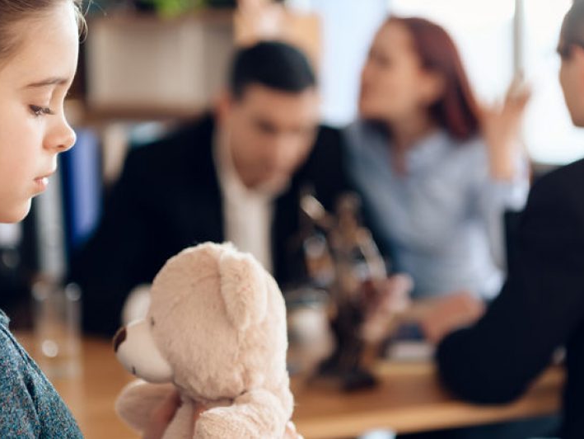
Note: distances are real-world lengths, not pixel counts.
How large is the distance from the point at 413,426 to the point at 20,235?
1493 millimetres

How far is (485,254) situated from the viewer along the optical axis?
103 inches

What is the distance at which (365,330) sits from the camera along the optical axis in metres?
1.76

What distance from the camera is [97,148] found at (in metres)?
2.93

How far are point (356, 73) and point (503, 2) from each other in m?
1.01

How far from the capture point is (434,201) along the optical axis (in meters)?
2.62

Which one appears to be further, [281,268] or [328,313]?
[281,268]

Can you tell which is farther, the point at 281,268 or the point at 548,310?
the point at 281,268

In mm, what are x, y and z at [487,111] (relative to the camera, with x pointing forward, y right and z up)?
(2663, 522, 287)

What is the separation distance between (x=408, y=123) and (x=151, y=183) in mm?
758

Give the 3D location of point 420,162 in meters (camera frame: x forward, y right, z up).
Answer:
(2.68, 0.35, 0.15)

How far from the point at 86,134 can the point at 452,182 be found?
1078 mm

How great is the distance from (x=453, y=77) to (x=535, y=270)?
1.33 metres

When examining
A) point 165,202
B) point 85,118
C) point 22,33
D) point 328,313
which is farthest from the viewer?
point 85,118

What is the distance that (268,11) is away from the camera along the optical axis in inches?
136

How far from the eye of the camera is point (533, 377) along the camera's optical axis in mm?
1592

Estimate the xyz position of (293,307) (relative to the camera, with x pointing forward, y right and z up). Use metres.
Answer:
(1.96, 0.00, -0.17)

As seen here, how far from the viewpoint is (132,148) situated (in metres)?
2.58

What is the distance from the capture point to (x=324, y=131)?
9.00 ft

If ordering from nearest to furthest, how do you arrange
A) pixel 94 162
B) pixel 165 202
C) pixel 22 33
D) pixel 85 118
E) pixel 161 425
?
pixel 22 33, pixel 161 425, pixel 165 202, pixel 94 162, pixel 85 118

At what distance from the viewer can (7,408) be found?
2.48ft

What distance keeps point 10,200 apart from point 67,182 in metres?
2.10

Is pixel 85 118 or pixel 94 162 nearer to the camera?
pixel 94 162
